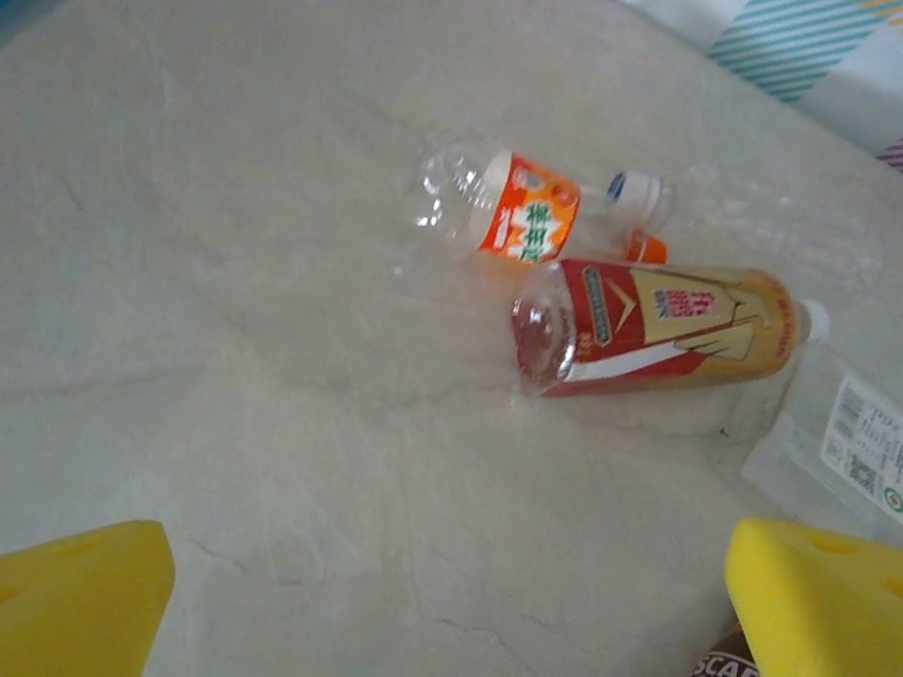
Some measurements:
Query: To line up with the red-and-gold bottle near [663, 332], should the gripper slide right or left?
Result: Right.
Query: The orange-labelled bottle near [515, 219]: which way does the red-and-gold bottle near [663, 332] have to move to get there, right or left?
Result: Left.
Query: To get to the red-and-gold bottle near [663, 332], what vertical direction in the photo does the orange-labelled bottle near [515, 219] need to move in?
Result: Down.
